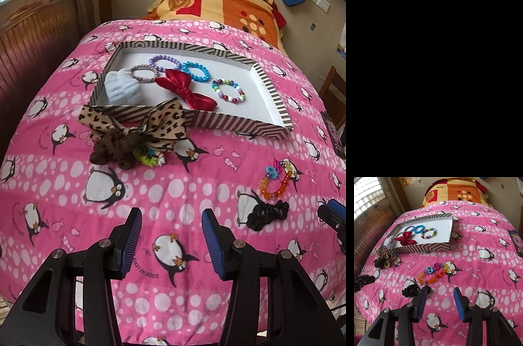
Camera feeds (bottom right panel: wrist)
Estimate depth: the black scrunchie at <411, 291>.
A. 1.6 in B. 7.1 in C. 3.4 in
B
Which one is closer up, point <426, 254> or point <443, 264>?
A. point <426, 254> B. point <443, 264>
B
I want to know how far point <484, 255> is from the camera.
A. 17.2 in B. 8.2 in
B
